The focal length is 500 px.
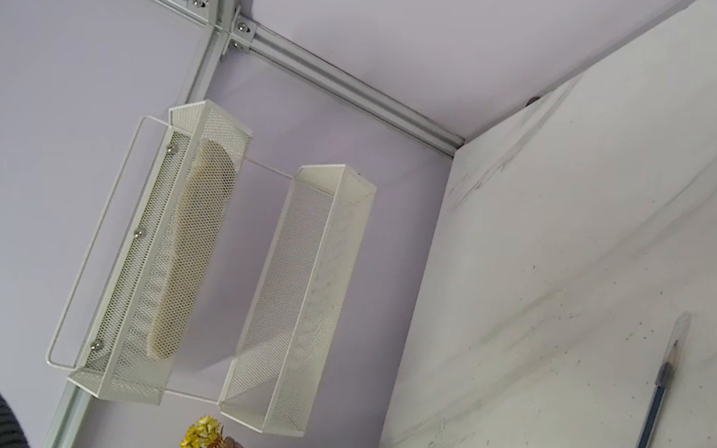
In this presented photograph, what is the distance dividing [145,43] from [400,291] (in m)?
0.482

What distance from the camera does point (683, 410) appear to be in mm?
292

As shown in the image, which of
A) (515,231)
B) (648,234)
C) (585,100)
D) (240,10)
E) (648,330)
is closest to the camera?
(648,330)

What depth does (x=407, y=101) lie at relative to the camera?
0.840m

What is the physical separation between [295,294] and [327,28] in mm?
346

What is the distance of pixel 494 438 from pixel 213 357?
416 millimetres

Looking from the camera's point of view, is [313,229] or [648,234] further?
[313,229]

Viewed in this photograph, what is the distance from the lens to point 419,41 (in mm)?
695

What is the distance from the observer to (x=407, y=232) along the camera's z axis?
847 mm

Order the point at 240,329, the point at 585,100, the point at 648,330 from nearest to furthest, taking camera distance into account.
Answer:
the point at 648,330, the point at 585,100, the point at 240,329

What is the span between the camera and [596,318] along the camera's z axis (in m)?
0.400

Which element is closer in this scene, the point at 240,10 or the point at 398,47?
the point at 398,47

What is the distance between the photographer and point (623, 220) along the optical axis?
41.1 centimetres

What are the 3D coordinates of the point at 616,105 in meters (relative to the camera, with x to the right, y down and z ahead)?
(0.257, -0.109, 0.477)

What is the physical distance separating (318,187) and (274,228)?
0.329ft

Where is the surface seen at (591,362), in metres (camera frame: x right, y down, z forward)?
(0.196, 0.107, 0.386)

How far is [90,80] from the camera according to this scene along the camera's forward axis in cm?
74.3

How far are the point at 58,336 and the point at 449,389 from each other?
0.482 metres

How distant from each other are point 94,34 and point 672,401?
0.785 m

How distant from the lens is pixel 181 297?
616 mm

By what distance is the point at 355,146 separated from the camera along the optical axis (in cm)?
84.8

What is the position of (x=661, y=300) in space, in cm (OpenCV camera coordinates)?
(22.8, 5.3, 34.3)

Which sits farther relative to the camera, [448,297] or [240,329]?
[240,329]
